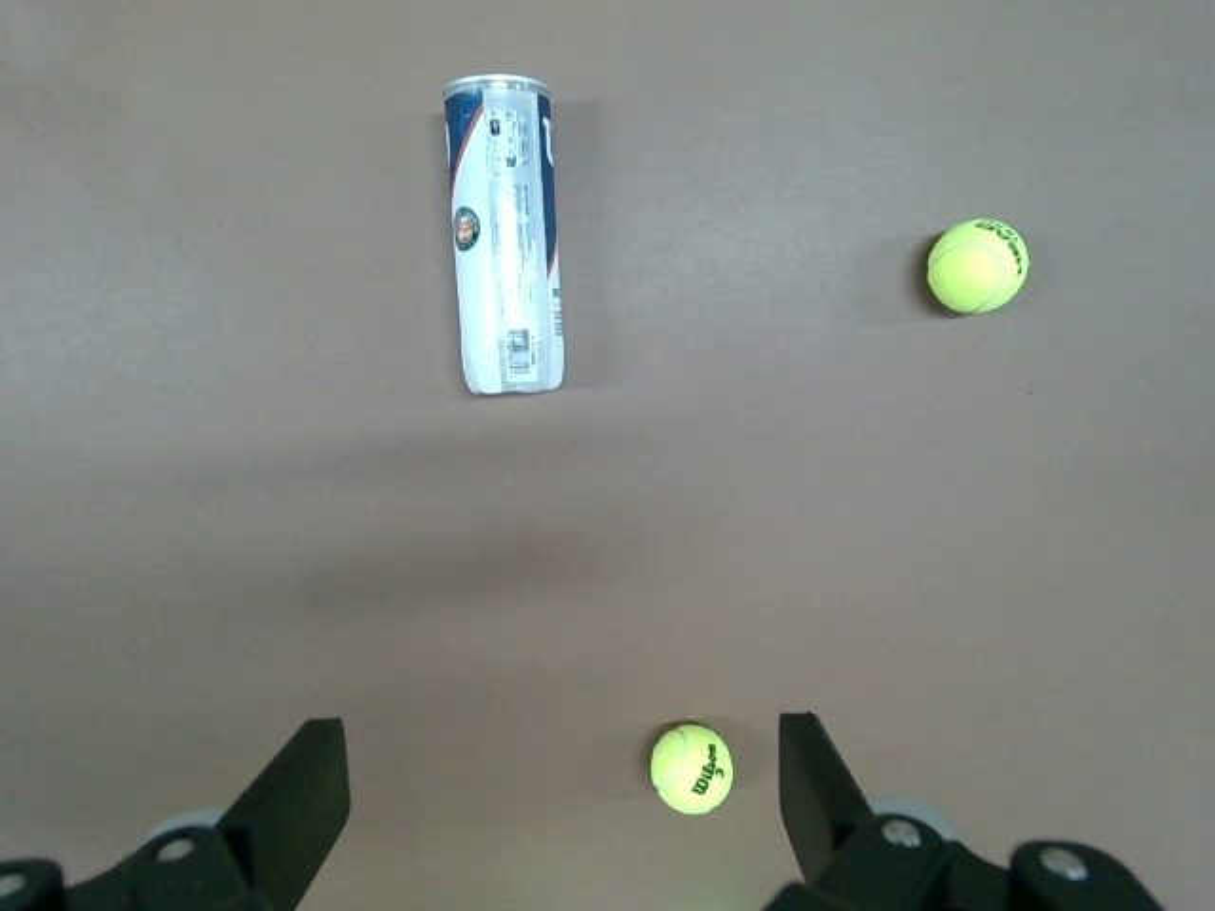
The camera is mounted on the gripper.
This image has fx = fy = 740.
In this image, would the tennis ball at (980, 257) be right or left of the can at (500, 114)? right
if the fingers only open to 30 mm, is the can at (500, 114) too wide for them? Reply YES or NO. YES
Assuming the can at (500, 114) stays put, should the tennis ball at (980, 257) be carried down or up in the picture to reach it? up
